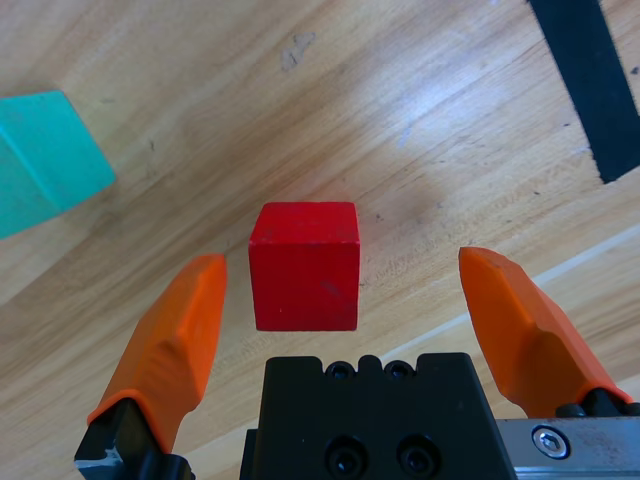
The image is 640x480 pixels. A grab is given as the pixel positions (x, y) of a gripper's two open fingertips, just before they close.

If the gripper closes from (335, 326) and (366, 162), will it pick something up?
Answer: Yes

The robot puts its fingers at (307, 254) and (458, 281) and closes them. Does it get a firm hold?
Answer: No

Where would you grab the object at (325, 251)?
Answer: [[237, 252], [378, 253]]

